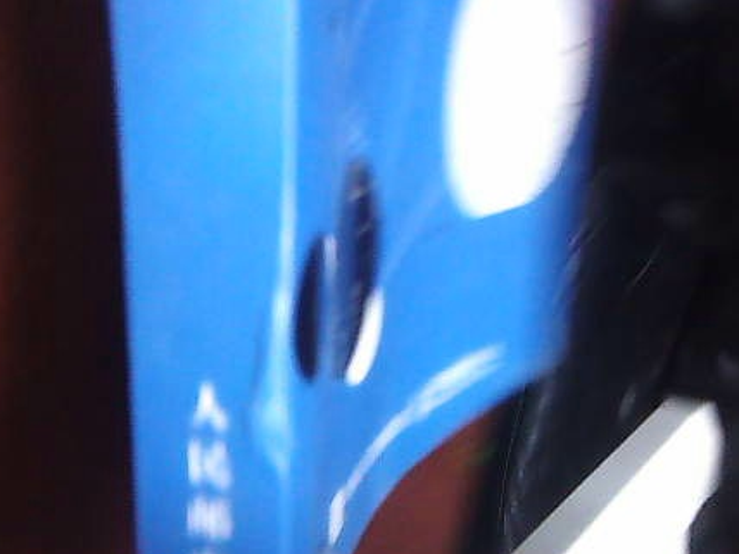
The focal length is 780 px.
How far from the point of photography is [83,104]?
124mm

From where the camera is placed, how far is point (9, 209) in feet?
0.383

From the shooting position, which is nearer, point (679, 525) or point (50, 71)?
point (50, 71)

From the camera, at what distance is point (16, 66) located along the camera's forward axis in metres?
0.115

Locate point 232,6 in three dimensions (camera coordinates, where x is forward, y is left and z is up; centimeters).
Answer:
(5.8, 1.0, 2.0)

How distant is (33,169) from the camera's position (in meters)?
0.119

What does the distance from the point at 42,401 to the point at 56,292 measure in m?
0.018

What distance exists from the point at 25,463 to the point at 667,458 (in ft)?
1.277

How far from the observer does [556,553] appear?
1.209 ft

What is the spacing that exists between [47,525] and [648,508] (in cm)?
37.0

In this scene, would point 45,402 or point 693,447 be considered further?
point 693,447

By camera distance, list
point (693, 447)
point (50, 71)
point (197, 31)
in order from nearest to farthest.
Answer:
point (197, 31)
point (50, 71)
point (693, 447)

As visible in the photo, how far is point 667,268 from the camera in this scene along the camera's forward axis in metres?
1.190

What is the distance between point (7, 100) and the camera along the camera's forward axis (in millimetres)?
114

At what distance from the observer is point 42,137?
119mm

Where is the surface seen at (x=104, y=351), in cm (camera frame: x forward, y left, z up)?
(13.3, 4.6, -1.3)

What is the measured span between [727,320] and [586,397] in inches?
13.24
